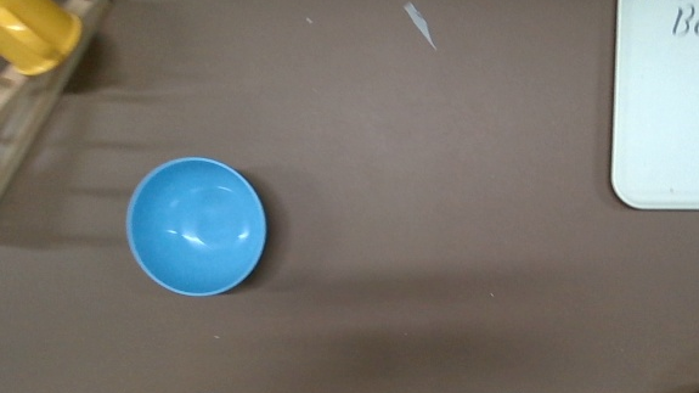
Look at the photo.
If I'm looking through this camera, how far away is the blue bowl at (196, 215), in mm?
Around 492 millimeters.
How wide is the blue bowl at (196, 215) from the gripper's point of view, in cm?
About 13.2 centimeters.
